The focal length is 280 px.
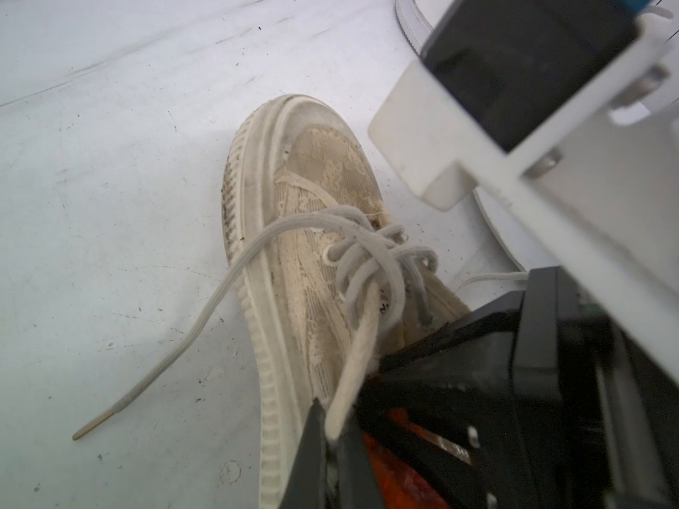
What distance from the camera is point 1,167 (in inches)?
6.13

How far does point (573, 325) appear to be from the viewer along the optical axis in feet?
0.28

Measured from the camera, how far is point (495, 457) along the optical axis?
69 millimetres

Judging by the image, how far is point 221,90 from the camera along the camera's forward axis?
22.5 cm

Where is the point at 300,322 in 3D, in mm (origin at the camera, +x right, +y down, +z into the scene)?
(-14, 23, 104)

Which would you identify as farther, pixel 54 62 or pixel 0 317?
pixel 54 62

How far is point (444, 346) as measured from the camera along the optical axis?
0.11 metres

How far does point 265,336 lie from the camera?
0.10 m

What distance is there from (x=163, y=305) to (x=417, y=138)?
0.512 feet

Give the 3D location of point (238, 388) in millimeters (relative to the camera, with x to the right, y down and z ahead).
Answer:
(-55, 69, 153)

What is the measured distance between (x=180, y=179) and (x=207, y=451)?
0.15m

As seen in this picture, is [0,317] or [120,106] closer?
[0,317]

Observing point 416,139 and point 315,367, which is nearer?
point 416,139

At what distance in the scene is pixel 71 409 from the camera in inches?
5.03

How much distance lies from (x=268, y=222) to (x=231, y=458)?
11.4 cm

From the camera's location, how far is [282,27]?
27.8 cm

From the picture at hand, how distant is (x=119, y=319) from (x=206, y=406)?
64 mm

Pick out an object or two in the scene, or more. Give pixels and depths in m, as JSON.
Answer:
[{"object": "worktop", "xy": [60, 219], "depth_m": 0.155}]
